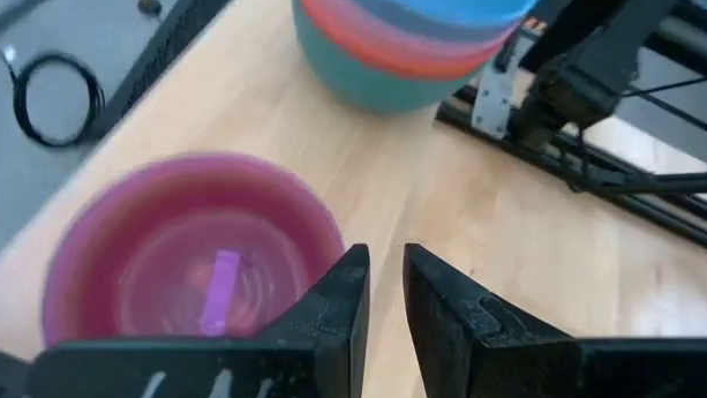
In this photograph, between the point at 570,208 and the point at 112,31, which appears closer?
the point at 570,208

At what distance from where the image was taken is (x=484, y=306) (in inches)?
2.63

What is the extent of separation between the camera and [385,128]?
0.30m

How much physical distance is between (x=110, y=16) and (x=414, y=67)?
1.66 meters

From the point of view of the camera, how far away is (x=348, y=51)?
228 millimetres

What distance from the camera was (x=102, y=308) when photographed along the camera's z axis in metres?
0.17

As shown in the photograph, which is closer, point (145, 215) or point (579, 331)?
point (145, 215)

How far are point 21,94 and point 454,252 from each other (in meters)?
1.17

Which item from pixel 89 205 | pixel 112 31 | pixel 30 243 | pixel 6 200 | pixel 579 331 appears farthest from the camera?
pixel 112 31

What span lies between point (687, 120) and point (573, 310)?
99.49 inches

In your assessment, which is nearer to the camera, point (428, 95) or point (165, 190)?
point (165, 190)

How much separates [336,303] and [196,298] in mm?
156

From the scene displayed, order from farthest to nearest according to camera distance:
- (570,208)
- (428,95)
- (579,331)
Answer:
(570,208), (579,331), (428,95)

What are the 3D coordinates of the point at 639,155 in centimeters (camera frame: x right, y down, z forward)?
(47.2, -7.2, 60.5)

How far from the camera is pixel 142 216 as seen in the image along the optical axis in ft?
0.63

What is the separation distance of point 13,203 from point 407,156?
130.3 centimetres

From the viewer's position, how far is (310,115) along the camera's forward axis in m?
0.28

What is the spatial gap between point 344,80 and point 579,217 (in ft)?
1.45

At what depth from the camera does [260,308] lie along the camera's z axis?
0.664 feet

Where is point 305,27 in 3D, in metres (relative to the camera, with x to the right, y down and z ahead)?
(-0.031, -0.111, 0.242)

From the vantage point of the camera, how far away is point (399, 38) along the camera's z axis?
0.691ft

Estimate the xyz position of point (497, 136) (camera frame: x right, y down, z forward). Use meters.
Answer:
(0.202, -0.087, 0.520)

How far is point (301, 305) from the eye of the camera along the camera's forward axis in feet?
0.23
